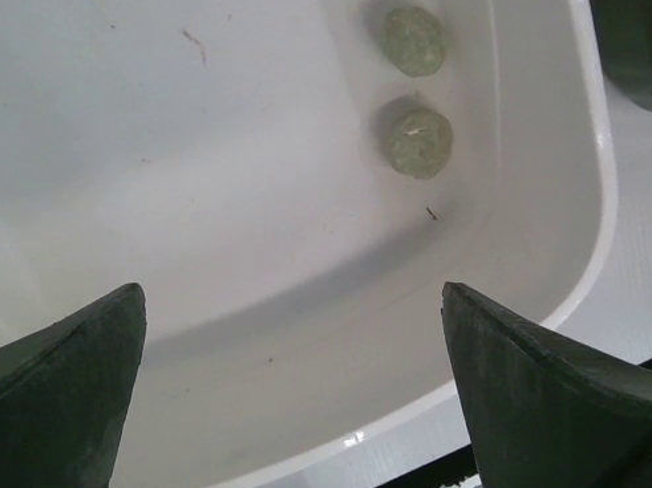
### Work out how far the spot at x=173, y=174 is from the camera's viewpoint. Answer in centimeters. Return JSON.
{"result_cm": 24.2}

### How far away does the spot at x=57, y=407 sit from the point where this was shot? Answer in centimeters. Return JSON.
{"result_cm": 9.4}

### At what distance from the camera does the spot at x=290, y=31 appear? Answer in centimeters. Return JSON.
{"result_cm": 24.1}

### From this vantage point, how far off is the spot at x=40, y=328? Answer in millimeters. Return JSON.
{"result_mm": 242}

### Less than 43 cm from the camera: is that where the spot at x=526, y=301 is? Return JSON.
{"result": true}

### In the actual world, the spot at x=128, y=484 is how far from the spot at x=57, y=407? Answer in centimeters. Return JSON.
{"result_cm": 12.8}

